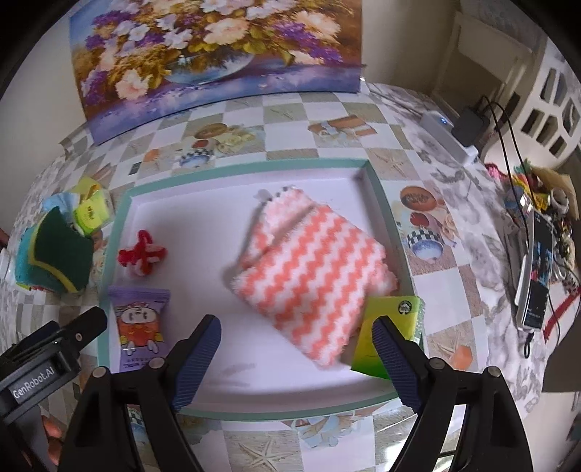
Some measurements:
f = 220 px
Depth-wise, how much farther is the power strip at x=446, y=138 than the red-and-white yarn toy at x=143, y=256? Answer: Approx. 8.7 centimetres.
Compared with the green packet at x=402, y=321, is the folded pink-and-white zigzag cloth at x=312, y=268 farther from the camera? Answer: Yes.
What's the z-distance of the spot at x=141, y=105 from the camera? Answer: Approx. 28.4 centimetres.
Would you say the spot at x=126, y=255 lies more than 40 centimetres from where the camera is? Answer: No.
